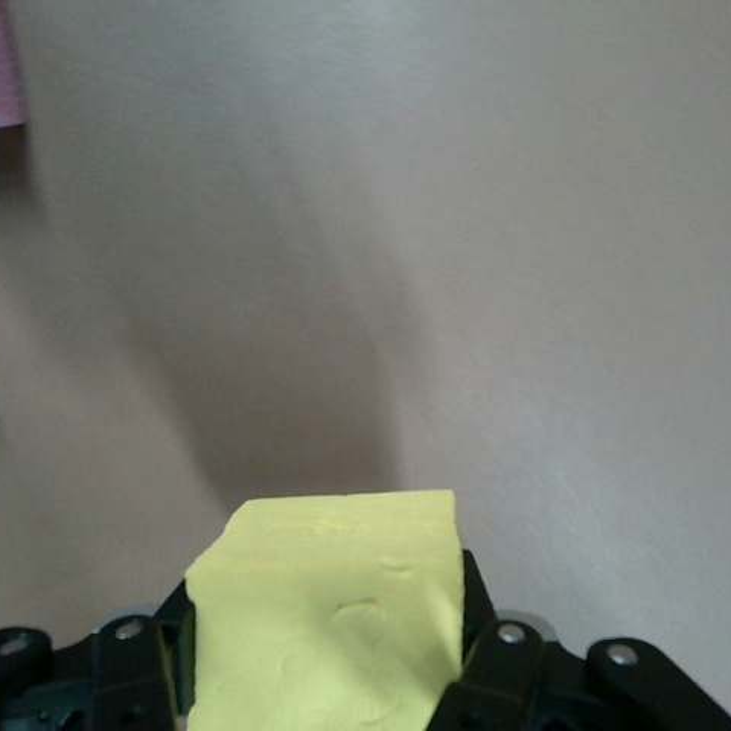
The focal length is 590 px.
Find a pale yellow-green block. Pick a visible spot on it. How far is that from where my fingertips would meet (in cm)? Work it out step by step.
Where the fingertips would meet: pixel (339, 595), depth ≈ 16.4 cm
Pale yellow-green block: pixel (326, 597), depth ≈ 11.9 cm
Forward = object depth - fingertip depth = 11.9 - 16.4 = -4.5 cm
Right of the fingertips ≈ 0.0 cm
Down from the fingertips ≈ -1.6 cm
Straight-line distance = sqrt(forward^2 + right^2 + down^2) = sqrt((-4.5)^2 + 0.0^2 + (-1.6)^2) = 4.8 cm
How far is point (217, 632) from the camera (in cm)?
12.3
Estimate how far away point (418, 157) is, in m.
0.21
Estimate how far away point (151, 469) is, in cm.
23.5
